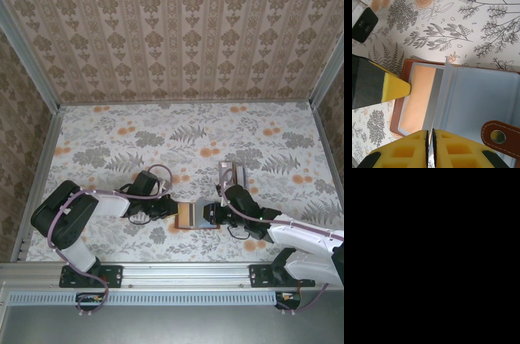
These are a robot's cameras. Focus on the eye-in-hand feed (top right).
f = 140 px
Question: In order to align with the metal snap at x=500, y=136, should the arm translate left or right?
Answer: Relative to the end effector, the metal snap at x=500, y=136 falls on the right.

